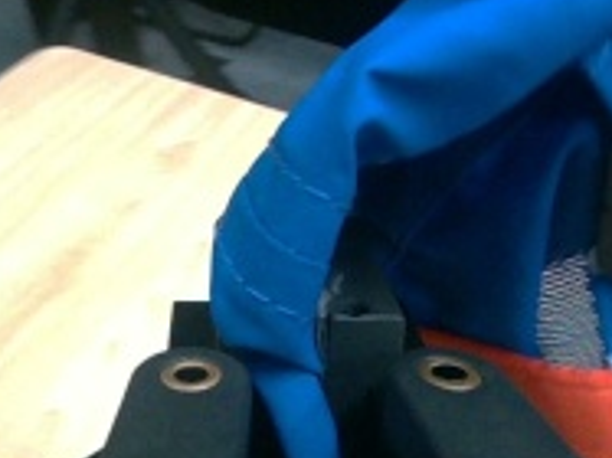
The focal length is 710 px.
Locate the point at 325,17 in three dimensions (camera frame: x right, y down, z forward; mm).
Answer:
(34, -421, 1440)

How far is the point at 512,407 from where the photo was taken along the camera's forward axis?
70 millimetres

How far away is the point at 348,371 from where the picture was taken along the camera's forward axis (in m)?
0.08

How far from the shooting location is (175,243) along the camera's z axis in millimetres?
423

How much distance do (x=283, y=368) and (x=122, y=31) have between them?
5.258 ft

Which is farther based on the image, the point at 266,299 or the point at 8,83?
the point at 8,83

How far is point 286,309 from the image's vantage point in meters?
0.08

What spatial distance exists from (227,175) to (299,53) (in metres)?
1.32

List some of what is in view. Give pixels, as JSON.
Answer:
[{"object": "blue cloth", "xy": [469, 125]}, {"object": "orange strap", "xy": [580, 413]}]

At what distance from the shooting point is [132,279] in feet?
1.31

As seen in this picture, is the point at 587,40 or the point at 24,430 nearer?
the point at 587,40

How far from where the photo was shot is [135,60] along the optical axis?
1630 millimetres

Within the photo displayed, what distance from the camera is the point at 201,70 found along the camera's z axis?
1.51 m

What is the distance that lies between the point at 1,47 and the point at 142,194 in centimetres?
150.4

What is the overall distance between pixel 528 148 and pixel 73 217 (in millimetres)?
383

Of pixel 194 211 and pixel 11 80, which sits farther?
pixel 11 80

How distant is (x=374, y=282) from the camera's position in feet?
0.28

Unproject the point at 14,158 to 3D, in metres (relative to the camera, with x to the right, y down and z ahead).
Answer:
(-0.204, -0.050, 0.477)
